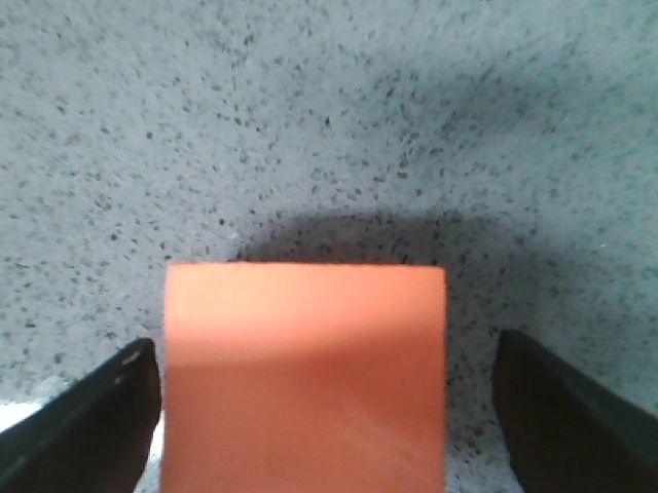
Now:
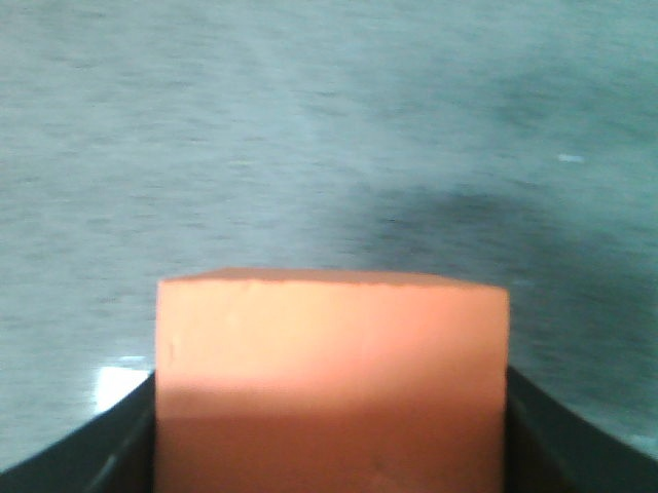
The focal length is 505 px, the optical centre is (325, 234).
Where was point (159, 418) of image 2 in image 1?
moved
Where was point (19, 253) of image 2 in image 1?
out of view
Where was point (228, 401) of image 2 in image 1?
moved
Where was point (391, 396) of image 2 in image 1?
moved
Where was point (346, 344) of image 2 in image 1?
moved
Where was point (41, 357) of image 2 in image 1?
out of view
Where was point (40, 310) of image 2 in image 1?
out of view
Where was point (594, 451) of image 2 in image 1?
on the gripper
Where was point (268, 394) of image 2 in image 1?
moved
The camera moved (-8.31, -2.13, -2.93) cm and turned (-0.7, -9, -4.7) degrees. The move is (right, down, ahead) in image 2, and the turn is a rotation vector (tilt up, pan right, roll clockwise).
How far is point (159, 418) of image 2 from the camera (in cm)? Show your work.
Match in image 1: it moved, so can't triangulate
Estimated depth ≈ 8.2 cm
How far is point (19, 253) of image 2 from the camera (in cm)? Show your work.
Match in image 1: out of view, so can't triangulate
Estimated depth ≈ 22.8 cm
